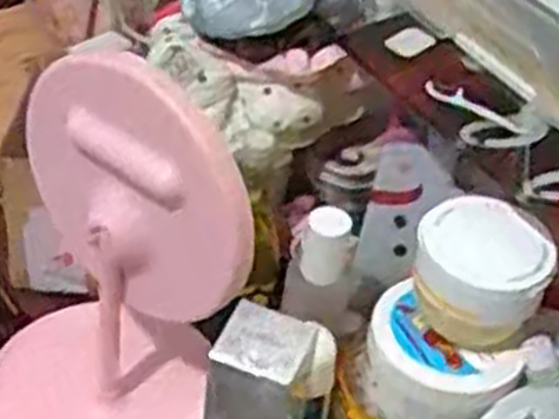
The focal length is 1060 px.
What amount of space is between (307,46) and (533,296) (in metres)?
0.222

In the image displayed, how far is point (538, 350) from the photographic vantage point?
65.5 cm

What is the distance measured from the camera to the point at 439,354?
662 millimetres

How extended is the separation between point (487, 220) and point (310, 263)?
4.47 inches

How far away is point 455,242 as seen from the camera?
63.6cm

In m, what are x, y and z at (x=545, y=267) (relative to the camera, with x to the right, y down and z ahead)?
(0.152, 0.033, 0.619)

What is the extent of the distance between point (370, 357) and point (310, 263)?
0.243 ft

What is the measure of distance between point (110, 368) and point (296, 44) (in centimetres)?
25.8

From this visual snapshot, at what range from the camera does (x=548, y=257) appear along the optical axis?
2.043 ft

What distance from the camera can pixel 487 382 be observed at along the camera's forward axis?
647 mm

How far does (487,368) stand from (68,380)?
28.5cm

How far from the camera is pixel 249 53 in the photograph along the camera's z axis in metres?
0.712

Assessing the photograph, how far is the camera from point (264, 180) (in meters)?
0.764

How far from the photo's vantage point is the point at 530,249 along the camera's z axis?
0.624 metres

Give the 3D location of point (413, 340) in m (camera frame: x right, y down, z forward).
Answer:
(0.082, 0.082, 0.665)

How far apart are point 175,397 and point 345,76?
0.249 m

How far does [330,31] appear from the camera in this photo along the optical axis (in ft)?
2.336

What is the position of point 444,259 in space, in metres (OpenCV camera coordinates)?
(0.097, 0.030, 0.636)
